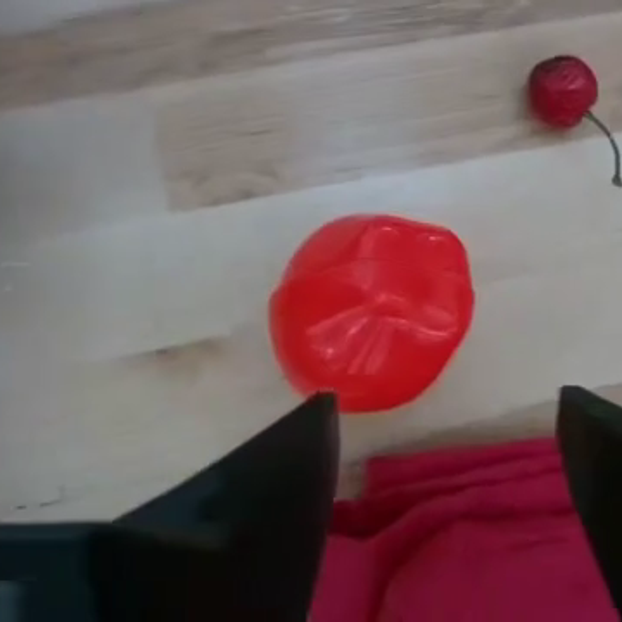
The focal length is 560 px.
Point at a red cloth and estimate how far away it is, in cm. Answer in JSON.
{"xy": [455, 545], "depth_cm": 18.0}
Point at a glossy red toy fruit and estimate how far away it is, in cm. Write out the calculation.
Location: (372, 301)
Opposite edges: (286, 266), (453, 350)
Size in the image = sqrt((453 - 286)^2 + (350 - 266)^2) = 187 px
Actual size ≈ 5.0 cm
Distance = focal length * actual size / size in the image = 560 * 5.0 / 187 = 15.0 cm
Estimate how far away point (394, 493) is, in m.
0.185
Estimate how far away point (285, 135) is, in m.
0.189
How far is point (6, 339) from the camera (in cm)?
18.3
